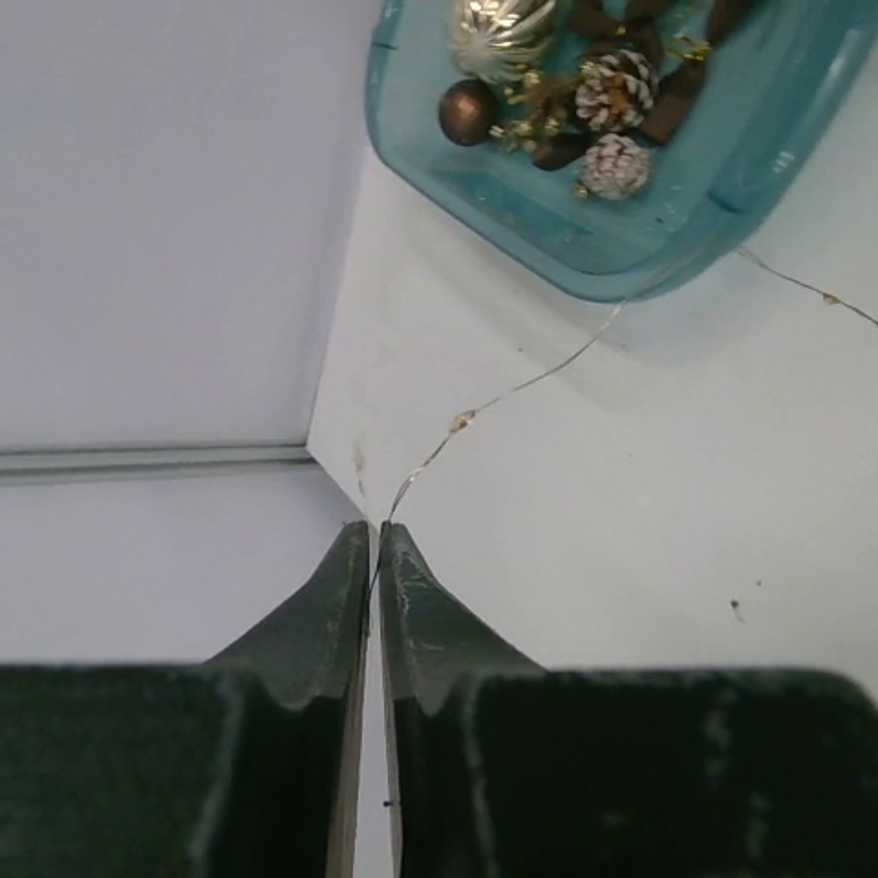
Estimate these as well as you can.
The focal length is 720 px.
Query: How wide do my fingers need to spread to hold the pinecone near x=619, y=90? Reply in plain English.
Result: Around 4.6 cm, I'd say.
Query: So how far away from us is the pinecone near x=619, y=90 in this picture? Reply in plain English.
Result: 41.6 cm, roughly.
